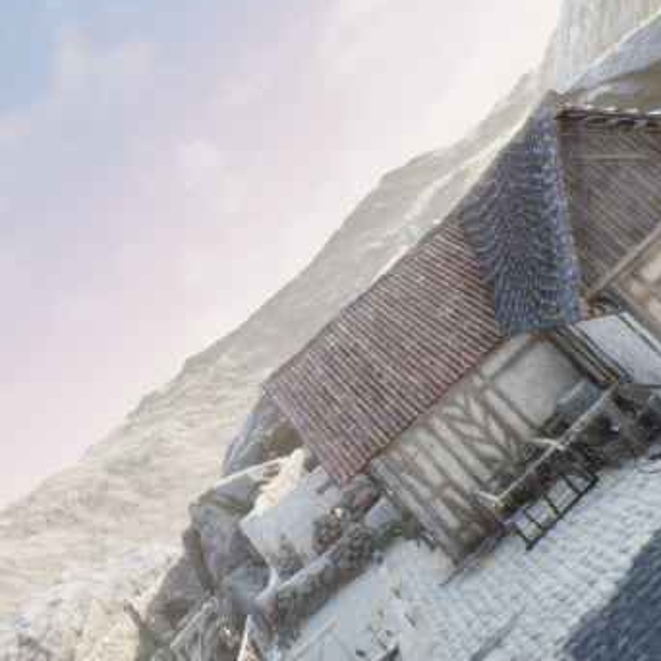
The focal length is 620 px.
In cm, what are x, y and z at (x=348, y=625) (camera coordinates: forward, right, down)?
(1803, 21, 746)

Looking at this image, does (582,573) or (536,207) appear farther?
(536,207)

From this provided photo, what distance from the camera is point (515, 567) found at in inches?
550

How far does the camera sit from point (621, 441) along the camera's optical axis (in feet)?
46.5

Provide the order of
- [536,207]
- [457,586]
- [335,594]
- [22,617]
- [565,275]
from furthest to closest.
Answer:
[22,617] → [335,594] → [457,586] → [536,207] → [565,275]

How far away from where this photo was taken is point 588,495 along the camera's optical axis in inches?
559

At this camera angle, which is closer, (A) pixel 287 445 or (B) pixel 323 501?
(B) pixel 323 501

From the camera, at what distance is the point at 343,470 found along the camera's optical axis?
15888 mm

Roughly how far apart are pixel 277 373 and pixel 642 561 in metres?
10.0

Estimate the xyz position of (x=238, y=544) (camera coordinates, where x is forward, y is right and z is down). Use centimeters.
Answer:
(3062, -462, 968)

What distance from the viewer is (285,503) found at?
22.2 meters

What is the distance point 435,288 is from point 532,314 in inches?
167

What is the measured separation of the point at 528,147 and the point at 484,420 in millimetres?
6504

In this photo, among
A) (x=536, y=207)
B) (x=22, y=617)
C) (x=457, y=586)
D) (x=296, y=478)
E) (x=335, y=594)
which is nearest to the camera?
(x=536, y=207)

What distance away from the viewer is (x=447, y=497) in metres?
15.9

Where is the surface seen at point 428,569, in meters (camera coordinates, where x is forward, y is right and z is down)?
(17.19, 2.14, 5.66)

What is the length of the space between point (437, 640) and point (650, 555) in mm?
4671

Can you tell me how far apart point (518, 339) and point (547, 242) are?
3971 millimetres

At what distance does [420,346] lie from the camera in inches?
670

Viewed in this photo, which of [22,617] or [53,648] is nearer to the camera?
[53,648]

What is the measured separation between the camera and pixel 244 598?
28.6 m

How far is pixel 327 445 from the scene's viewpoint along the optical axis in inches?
647

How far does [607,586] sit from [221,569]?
22.7 meters
